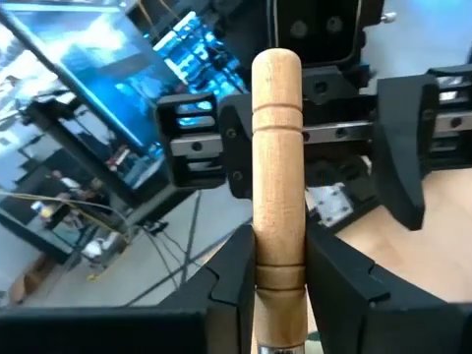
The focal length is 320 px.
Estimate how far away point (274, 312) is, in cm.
9.2
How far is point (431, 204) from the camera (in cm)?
39.9
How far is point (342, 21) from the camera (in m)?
0.161
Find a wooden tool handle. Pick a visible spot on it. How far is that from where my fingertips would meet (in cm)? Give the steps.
Where the fingertips would meet: pixel (275, 236), depth ≈ 11.0 cm
Wooden tool handle: pixel (276, 67), depth ≈ 10.4 cm
Ahead = object depth - fingertip depth = 10.4 - 11.0 = -0.6 cm
Right of the fingertips ≈ 0.0 cm
Down from the fingertips ≈ -5.6 cm
Straight-line distance = √(ahead² + right² + down²) = √((-0.6)² + 0.0² + (-5.6)²) = 5.6 cm
